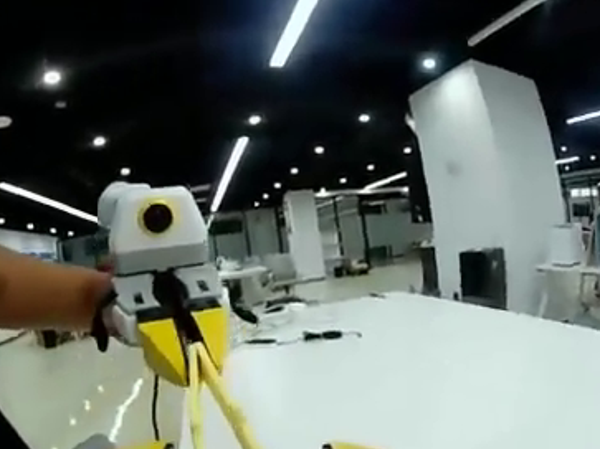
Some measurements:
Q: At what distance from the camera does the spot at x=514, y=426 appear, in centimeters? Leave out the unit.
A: 44.9
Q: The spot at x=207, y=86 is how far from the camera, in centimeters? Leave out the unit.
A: 322.8
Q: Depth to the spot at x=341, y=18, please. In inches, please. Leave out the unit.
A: 95.6
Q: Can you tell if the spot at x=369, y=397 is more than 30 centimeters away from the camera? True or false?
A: true
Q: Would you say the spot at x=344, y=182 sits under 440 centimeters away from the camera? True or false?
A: false
